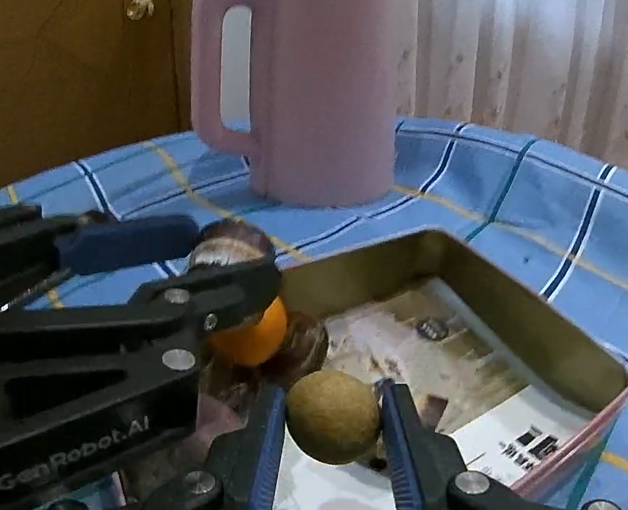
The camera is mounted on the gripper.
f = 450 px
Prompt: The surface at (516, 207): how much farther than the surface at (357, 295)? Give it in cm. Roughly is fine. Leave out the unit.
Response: 9

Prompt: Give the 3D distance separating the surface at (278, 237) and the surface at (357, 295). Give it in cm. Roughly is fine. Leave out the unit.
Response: 10

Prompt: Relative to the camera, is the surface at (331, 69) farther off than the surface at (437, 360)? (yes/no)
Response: yes

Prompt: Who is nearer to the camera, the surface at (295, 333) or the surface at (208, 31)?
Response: surface at (295, 333)

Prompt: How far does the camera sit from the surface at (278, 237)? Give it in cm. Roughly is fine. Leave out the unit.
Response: 33

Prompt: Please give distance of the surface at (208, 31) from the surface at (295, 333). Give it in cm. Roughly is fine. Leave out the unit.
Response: 25

